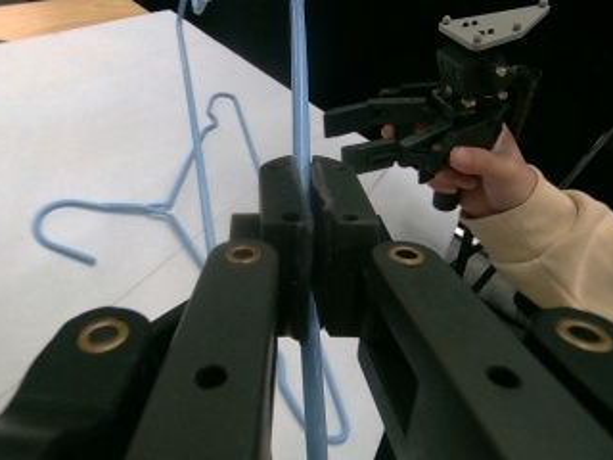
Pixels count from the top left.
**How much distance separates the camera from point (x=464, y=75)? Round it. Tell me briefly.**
Estimated at 32 cm.

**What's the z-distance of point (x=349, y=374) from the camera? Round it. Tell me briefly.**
31 cm or so.

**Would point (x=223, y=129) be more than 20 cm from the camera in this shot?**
yes

